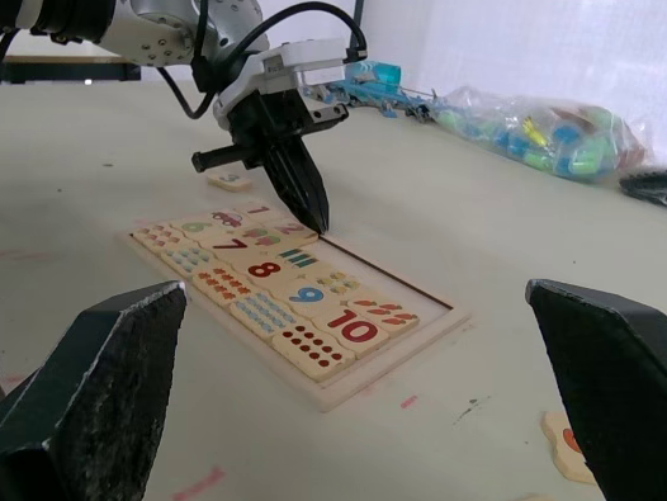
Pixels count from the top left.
Looking at this photo, what's the depth of the spot at pixel (x=392, y=384) in centimeters? Answer: Maybe 23.3 centimetres.
Depth of the spot at pixel (x=374, y=81) from the viewer in centimeters? Answer: Roughly 90.0 centimetres from the viewpoint.
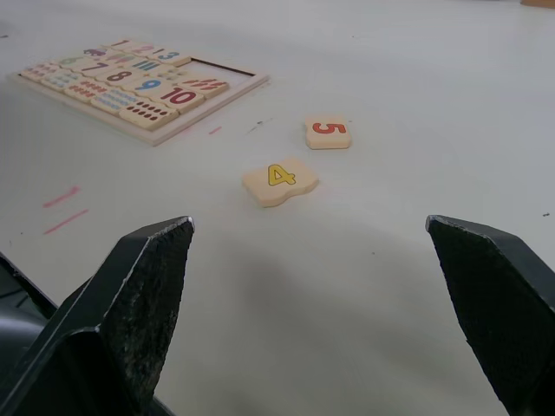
Looking at this photo, what's the depth of the spot at pixel (x=59, y=84) in centimeters? Answer: Maybe 28.3 centimetres.
Depth of the spot at pixel (x=327, y=206) from the viewer in centimeters? Answer: Roughly 17.2 centimetres from the viewpoint.
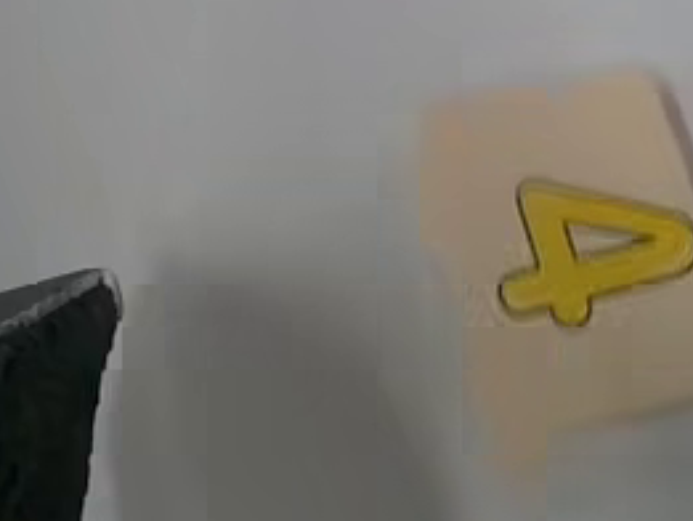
Looking at this photo, what's the depth of the spot at pixel (x=582, y=110) in centimeters? Answer: Maybe 11.3 centimetres.
Depth of the spot at pixel (x=593, y=91) from the viewer in centimeters? Answer: Roughly 11.3 centimetres from the viewpoint.
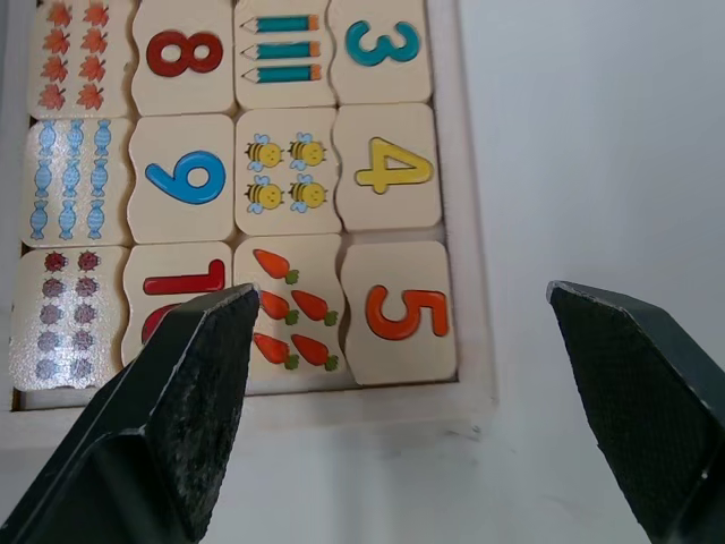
Looking at this photo, what's the depth of the spot at pixel (x=370, y=82) in centimeters? Answer: Maybe 12.4 centimetres.
Depth of the spot at pixel (x=527, y=404) from the viewer in centimeters? Answer: Roughly 11.4 centimetres from the viewpoint.
